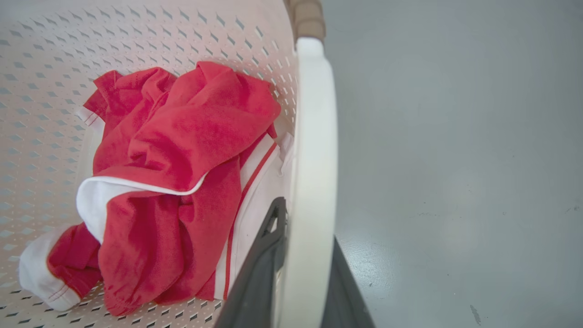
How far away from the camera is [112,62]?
17.2cm

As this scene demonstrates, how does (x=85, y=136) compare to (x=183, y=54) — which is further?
(x=85, y=136)

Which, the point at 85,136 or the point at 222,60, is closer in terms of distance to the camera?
the point at 222,60

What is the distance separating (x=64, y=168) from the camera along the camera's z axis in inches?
7.77

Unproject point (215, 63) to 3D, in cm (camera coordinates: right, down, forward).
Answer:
(-5.1, -6.8, 14.8)

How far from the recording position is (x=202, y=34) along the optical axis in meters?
0.13

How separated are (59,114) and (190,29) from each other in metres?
0.16

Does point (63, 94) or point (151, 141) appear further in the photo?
point (63, 94)

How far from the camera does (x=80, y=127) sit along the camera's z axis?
207mm

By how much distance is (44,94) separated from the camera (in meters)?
0.18

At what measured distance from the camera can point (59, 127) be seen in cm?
19.2

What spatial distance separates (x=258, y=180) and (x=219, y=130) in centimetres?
4.3

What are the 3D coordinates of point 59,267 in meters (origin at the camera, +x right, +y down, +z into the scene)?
(-0.154, 0.068, 0.141)

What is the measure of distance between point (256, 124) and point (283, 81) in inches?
1.33

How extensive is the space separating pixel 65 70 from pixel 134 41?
0.08 metres

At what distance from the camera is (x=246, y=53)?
0.14m

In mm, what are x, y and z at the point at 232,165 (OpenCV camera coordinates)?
(-39, 1, 148)

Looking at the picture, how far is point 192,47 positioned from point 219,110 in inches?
1.86

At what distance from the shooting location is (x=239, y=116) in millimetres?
140

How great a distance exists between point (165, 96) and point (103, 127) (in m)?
0.11

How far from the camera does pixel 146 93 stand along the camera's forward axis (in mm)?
178
